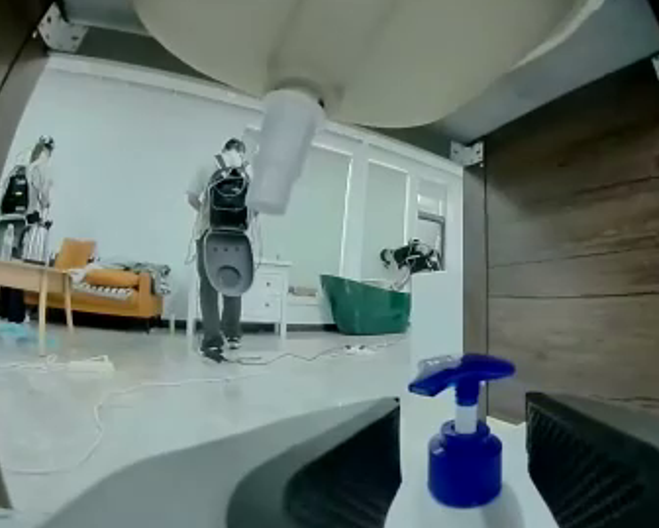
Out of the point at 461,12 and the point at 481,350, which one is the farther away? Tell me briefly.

The point at 481,350, it's more distant.

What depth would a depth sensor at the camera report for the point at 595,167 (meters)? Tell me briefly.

0.282 m from the camera.

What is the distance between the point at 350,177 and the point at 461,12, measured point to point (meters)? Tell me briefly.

The distance is about 4.488 m.

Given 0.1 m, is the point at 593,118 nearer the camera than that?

no

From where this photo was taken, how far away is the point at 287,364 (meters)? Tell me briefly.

The point at 287,364 sits about 1.995 m away.

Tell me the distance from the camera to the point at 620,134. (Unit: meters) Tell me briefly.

I'd estimate 0.242 m.

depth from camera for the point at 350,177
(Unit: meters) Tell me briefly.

4.529 m, roughly.

